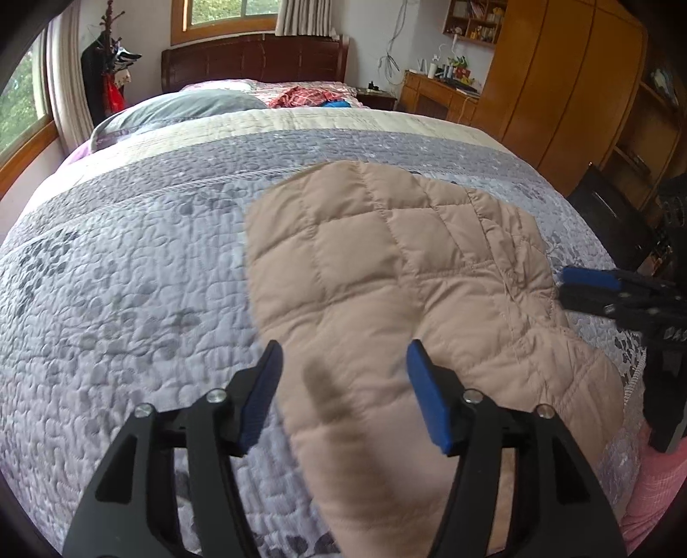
Find the distance between the spot at pixel 553,195 and the camera. Give it in m. Digits only. 0.476
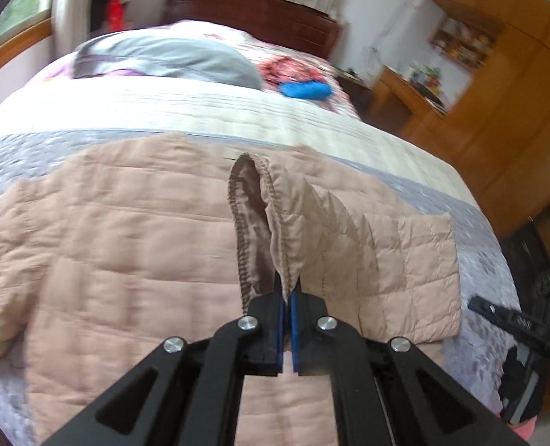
Find the distance between the spot at pixel 123,237 and the camera. Give it in m. Digits only. 0.193
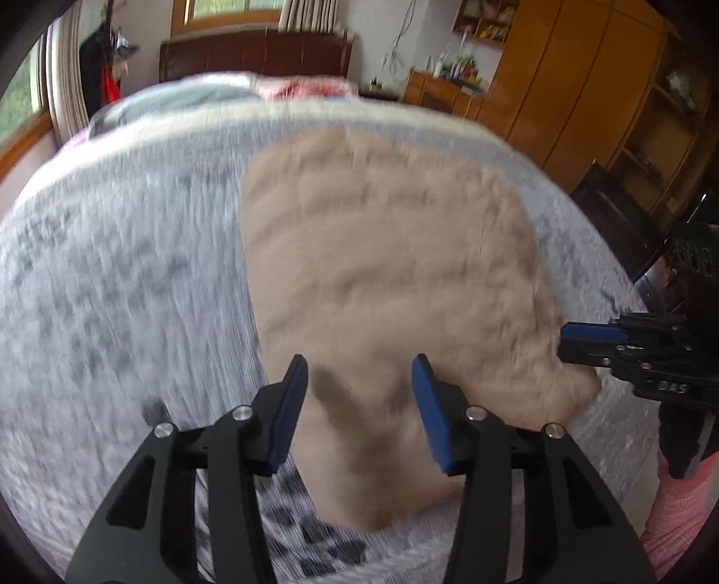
Find the distance between the spot at pixel 530,181 and the camera. Give it in m. Digits only. 0.502
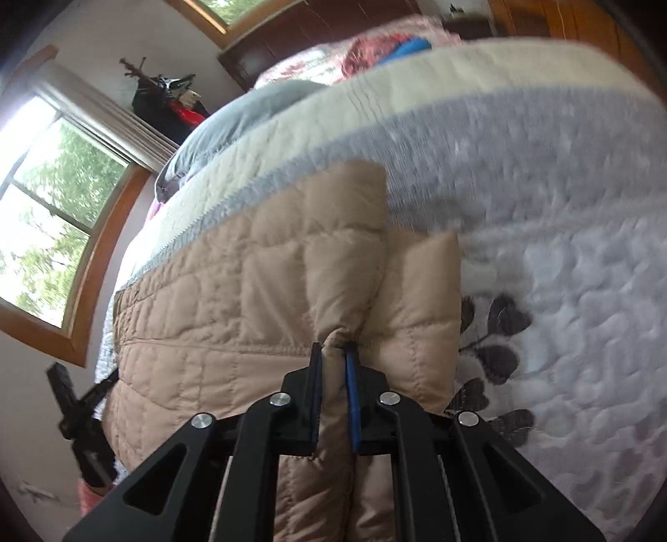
Find the distance between the spot at pixel 414,275 and the camera. Give it in m. Digits only. 0.121
